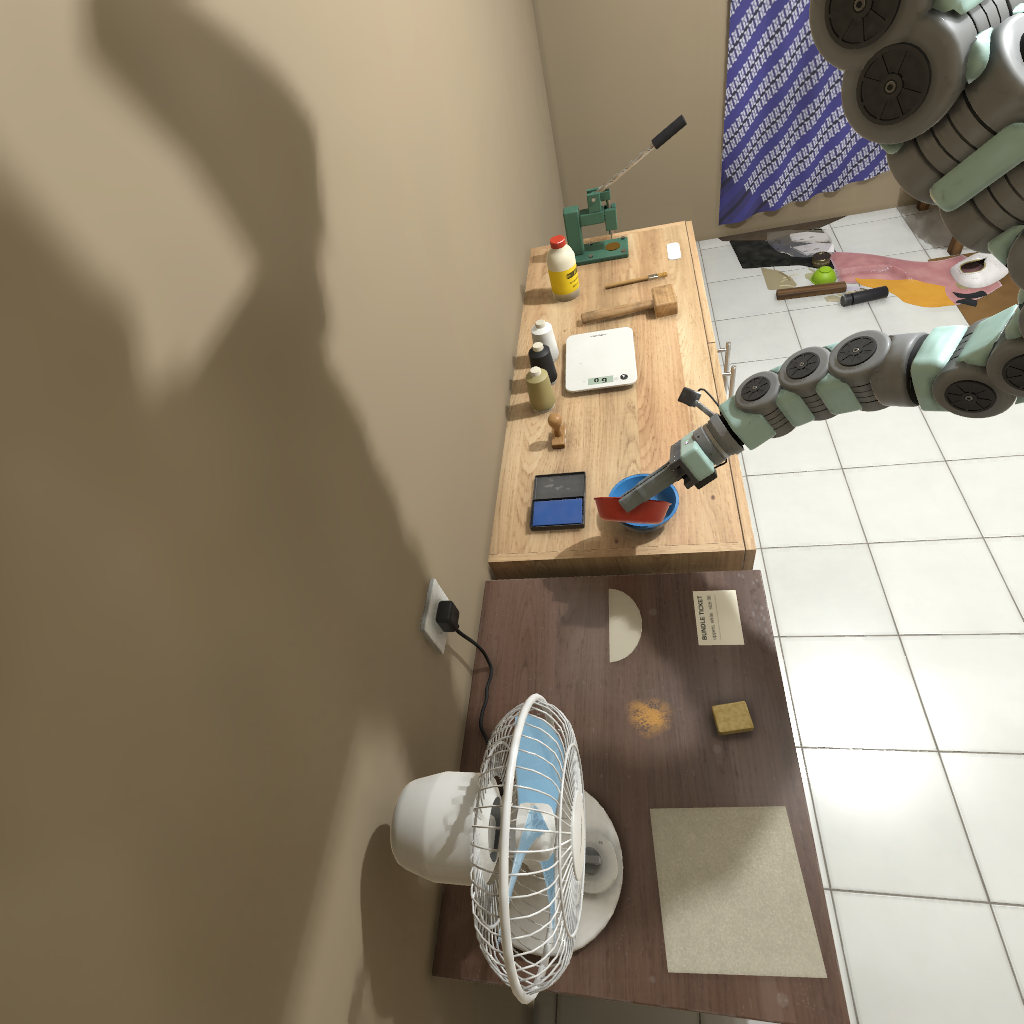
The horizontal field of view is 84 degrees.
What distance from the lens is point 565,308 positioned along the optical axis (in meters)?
1.59

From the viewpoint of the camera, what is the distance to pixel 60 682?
0.31 m

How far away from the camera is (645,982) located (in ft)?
2.27

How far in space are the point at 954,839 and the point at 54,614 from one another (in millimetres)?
1702

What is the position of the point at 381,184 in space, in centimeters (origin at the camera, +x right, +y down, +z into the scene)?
(-17.6, -44.2, 76.5)

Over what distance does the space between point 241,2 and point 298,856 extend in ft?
2.50

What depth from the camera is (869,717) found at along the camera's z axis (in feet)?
4.75

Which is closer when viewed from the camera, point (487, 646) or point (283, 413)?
point (283, 413)

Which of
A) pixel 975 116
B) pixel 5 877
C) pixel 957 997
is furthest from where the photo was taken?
pixel 957 997

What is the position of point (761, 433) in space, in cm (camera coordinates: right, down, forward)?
(36.0, -11.3, 81.7)

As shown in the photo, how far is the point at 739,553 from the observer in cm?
102.3

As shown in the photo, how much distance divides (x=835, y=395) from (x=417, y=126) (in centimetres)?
76.1

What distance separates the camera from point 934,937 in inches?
46.37

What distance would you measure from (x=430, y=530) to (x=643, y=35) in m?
2.52

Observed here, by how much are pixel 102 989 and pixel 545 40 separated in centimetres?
302.1

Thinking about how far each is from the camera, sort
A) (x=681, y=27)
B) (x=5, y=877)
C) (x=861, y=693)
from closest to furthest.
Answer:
(x=5, y=877) → (x=861, y=693) → (x=681, y=27)

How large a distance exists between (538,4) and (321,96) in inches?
89.40

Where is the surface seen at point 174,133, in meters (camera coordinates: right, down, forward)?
(-0.250, -0.280, 0.419)

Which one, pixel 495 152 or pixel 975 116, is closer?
pixel 975 116

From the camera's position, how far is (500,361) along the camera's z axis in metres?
1.35

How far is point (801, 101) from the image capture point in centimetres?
242.1

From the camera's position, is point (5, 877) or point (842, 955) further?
point (842, 955)

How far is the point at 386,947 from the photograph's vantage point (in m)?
0.64
